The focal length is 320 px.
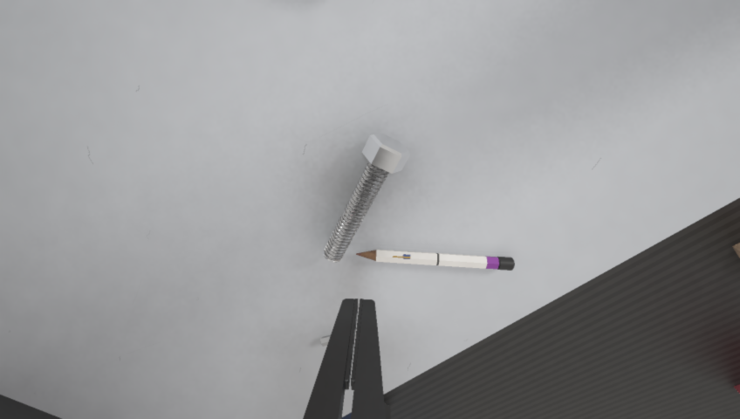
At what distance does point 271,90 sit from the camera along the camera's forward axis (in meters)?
0.201

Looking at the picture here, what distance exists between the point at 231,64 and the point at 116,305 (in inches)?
10.47

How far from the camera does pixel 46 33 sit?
19.1 cm

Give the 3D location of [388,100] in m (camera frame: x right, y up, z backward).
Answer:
(0.012, 0.068, -0.201)

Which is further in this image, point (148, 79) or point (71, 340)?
point (71, 340)

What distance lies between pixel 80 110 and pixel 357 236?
0.678 feet

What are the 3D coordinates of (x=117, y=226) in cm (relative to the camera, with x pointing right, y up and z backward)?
(-20.5, -1.4, -26.0)

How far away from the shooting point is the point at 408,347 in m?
0.319

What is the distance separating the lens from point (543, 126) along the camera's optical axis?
205 millimetres

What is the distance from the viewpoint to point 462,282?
27.3 cm

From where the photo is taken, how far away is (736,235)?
1294mm

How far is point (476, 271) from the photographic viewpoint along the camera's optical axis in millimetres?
266

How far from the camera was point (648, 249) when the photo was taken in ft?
4.418

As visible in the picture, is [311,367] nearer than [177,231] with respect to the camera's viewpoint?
No

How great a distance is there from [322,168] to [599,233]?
214 millimetres

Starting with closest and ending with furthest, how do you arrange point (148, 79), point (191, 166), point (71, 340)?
point (148, 79), point (191, 166), point (71, 340)

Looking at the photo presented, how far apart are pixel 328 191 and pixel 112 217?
0.178 meters
